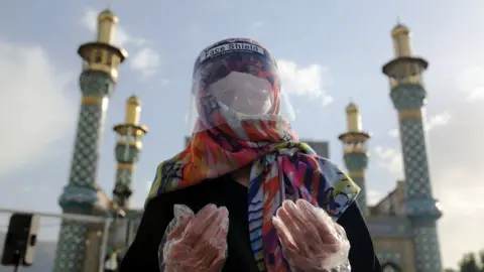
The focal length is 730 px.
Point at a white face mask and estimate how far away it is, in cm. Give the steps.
Position in the image: (244, 93)
Edges: (209, 86), (273, 100)
Apparent span = √((273 − 209)² + (100 − 86)²) = 66 px
Physical span ≈ 14.7 cm
Depth = focal length × physical span / apparent span = 730 × 14.7 / 66 = 162.6 cm
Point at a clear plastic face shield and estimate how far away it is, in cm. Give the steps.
Position in the image: (236, 87)
Edges: (192, 90), (279, 85)
Apparent span = √((279 − 192)² + (90 − 85)²) = 87 px
Physical span ≈ 19.7 cm
Depth = focal length × physical span / apparent span = 730 × 19.7 / 87 = 165.3 cm
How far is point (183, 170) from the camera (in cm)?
161.1
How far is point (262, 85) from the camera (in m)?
1.630
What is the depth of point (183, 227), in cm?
156.6
